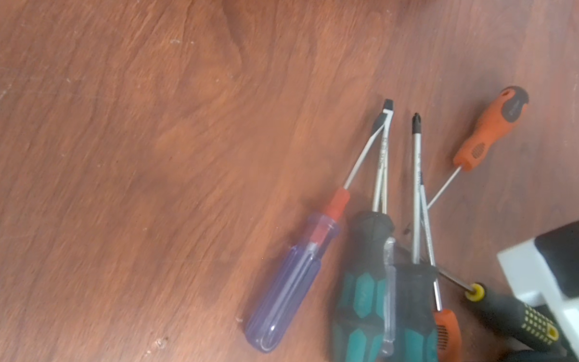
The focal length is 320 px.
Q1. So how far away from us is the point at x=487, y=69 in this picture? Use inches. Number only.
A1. 13.0

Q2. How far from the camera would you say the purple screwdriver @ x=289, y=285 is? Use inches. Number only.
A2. 7.3

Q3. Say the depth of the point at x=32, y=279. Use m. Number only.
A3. 0.134

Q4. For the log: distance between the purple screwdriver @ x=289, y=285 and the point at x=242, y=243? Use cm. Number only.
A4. 3.6

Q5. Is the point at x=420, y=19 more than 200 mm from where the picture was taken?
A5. yes

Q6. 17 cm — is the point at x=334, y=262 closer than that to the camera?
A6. no

